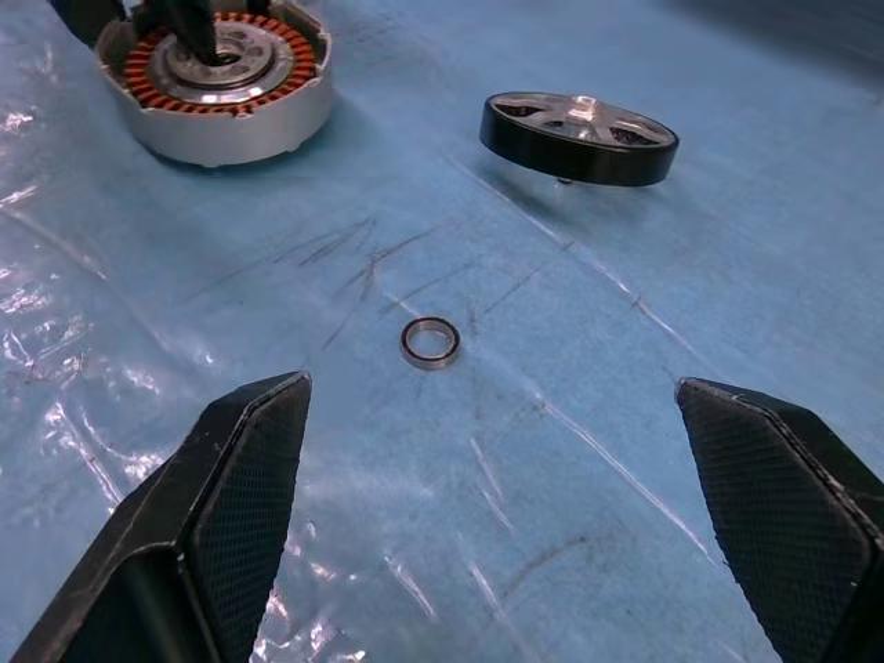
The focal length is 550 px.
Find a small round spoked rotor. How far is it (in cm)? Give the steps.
Position in the image: (580, 136)
Endpoints: (479, 131), (677, 148)
Span in the image = √((677 - 479)² + (148 - 131)²) = 199 px
True span ≈ 8.0 cm
Depth = focal length · true span / span in the image = 550 · 8.0 / 199 = 22.1 cm
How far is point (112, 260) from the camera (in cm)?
20.0
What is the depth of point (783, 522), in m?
0.073
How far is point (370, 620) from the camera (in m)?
0.137
